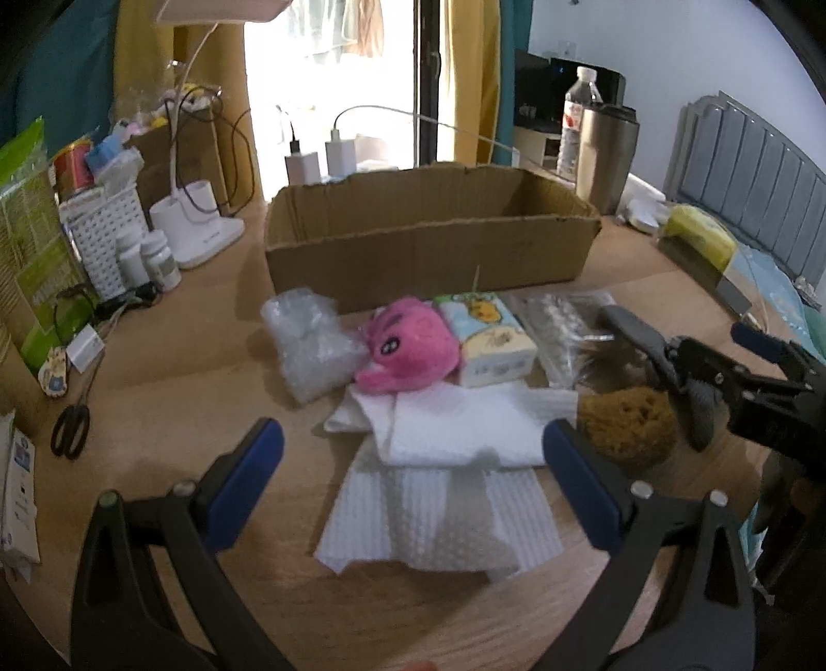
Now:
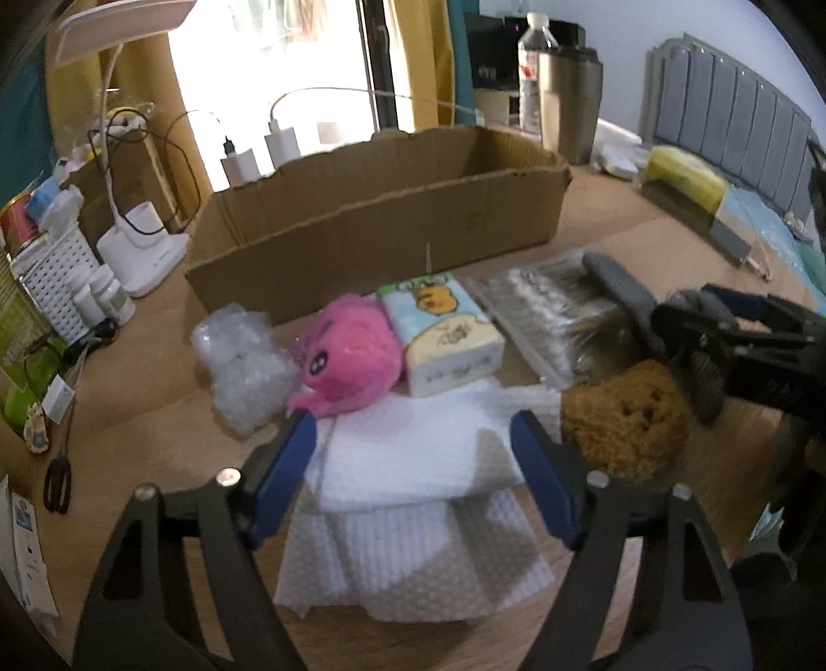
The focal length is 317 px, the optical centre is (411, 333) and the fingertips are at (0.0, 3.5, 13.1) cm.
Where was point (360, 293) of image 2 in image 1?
[419, 298]
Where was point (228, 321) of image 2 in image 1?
[301, 301]
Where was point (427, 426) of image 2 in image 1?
[473, 410]
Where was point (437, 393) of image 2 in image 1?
[480, 386]
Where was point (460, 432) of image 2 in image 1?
[499, 418]
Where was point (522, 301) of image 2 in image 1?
[548, 318]
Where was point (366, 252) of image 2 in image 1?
[428, 264]
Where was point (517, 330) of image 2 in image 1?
[540, 340]
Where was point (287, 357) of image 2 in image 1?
[357, 339]
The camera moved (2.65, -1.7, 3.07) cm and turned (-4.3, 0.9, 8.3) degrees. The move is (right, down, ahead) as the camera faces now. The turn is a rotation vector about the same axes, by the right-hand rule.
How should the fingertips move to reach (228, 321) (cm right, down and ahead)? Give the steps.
Same point in image 1: (301, 301)
Lens distortion: too large to triangulate
Estimated depth: about 15.4 cm
Right of the camera: about -10.1 cm
Down from the camera: about -0.7 cm
Offset = (right, down, depth) - fingertips = (-10.1, -0.7, 15.4) - (0.0, 3.5, 13.1) = (-10.1, -4.2, 2.3) cm
Between the fingers? no
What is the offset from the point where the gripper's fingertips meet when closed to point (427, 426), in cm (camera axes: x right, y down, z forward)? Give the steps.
Same point in image 1: (473, 410)
Lens distortion: small
With the camera's turn undone = (473, 410) rotated by (4.3, -0.9, -8.3) degrees = (476, 376)
Disparity in y = 376 - 426 = -50 px
Pixels from centre = 376 - 333 = 43 px
Depth = (focal length * move down - pixels from centre * move ahead) / disparity = (317 * (-1.7) - 43 * 3.07) / (-50) = (-538.9 - 132.01) / (-50) = -670.91 / (-50) = 13.4 cm
Right of the camera: about 0.7 cm
Down from the camera: about 4.1 cm
Offset = (right, down, depth) - fingertips = (0.7, 4.1, 13.4) - (0.0, 3.5, 13.1) = (0.7, 0.6, 0.3) cm
Between the fingers? yes
